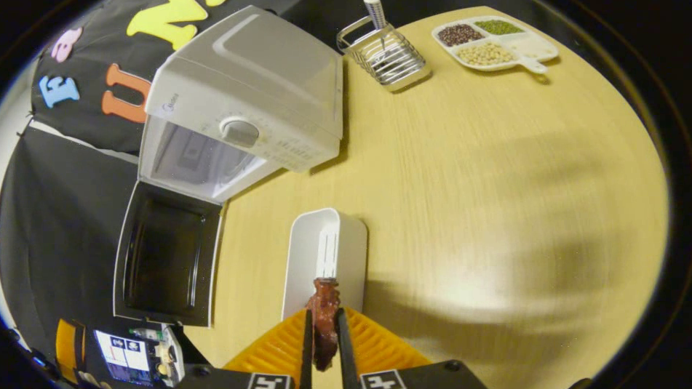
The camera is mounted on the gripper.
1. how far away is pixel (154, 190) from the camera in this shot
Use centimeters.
Its depth is about 39.8 cm.
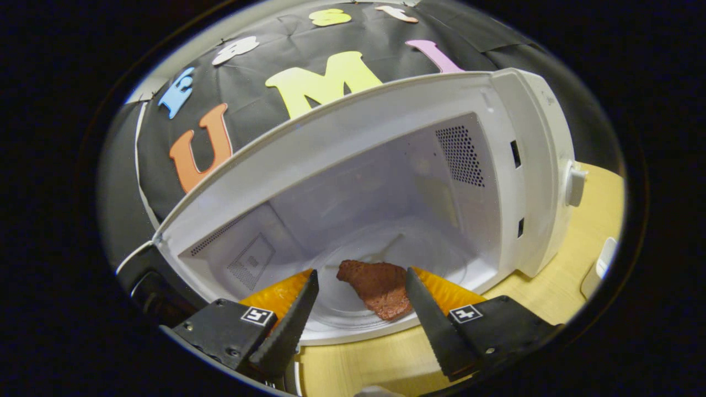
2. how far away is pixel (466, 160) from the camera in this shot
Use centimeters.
Its depth is about 12.3 cm.
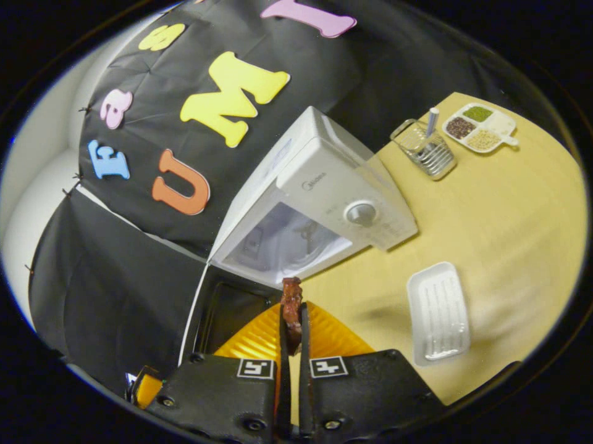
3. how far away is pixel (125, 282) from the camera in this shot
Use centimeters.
Its depth is about 69.1 cm.
